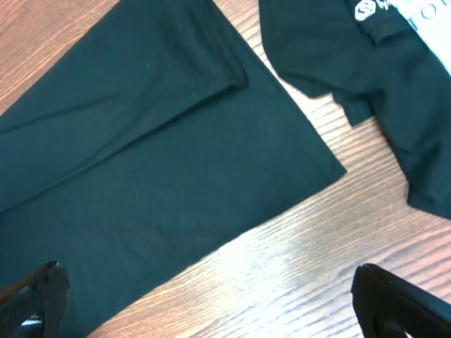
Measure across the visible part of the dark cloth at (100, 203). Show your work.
Actual size ≈ 30.3 cm
Endpoints: (30, 90), (152, 287)
Apparent size = √((152 − 30)² + (287 − 90)²) = 232 px
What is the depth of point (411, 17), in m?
0.278
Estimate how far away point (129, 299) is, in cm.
37.0
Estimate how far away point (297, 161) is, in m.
0.321
